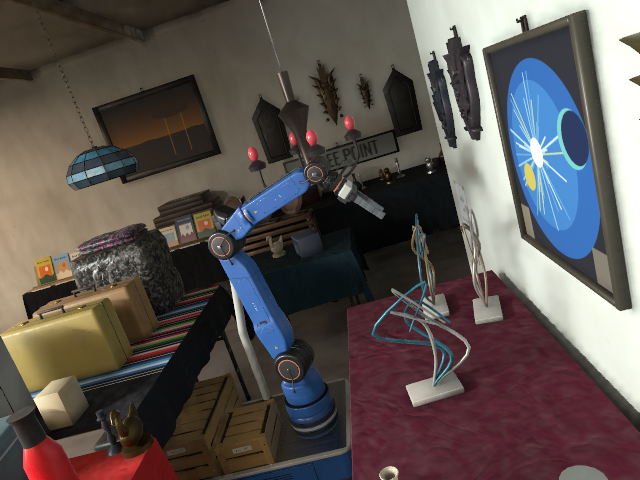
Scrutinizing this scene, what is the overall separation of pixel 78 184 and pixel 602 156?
2513 mm

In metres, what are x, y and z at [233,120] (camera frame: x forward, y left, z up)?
(4.916, 0.866, 1.197)

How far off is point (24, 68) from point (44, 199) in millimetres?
1316

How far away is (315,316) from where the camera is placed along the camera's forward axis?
3.99 meters

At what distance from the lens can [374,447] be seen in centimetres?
122.9

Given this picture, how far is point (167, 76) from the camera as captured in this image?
482.9 centimetres

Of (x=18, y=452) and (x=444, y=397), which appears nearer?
(x=444, y=397)

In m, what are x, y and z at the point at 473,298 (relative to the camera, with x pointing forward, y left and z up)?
(1.841, -0.576, -0.219)

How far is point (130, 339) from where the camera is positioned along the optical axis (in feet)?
7.95

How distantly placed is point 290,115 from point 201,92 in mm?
3165

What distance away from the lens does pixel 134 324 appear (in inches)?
94.44

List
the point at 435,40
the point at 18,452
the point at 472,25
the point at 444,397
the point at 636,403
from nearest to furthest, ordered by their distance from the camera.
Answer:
the point at 636,403, the point at 444,397, the point at 472,25, the point at 18,452, the point at 435,40

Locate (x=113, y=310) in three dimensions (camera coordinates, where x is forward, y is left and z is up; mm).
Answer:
(2226, 936, -320)

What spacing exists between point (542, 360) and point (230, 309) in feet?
6.66

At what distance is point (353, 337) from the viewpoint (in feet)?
6.01

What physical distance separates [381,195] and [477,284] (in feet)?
8.47

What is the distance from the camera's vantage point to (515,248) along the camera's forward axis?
68.25 inches

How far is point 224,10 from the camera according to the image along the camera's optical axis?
4.65 m

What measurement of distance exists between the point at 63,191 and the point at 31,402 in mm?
3718

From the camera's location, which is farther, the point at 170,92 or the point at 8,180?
the point at 8,180

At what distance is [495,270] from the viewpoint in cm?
215.7

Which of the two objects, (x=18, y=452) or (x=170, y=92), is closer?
(x=18, y=452)

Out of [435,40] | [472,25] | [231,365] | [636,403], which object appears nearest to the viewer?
[636,403]
